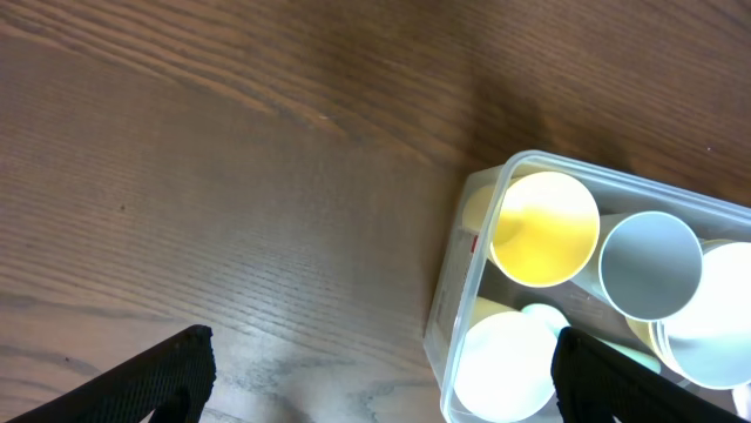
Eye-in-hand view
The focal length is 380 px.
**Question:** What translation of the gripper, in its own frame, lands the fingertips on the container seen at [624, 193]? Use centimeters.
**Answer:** right by 16.6; down by 2.9; forward by 16.4

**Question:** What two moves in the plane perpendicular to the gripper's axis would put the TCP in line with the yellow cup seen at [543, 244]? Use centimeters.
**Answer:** right by 12.4; down by 7.6

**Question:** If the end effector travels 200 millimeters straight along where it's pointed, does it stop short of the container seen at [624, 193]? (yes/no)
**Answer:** no

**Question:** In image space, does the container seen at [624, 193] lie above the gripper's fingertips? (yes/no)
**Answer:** yes

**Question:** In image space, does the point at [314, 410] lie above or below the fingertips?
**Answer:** below

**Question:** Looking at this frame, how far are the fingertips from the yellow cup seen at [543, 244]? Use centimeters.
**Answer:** 22.8

